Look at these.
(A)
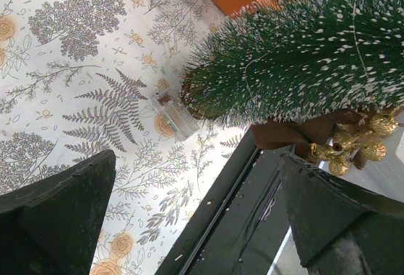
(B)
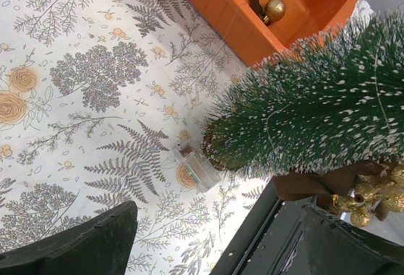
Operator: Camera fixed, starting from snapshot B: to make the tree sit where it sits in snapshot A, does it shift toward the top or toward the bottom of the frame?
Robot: toward the top
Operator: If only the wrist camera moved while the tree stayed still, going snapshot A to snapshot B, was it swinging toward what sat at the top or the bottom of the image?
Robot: the top
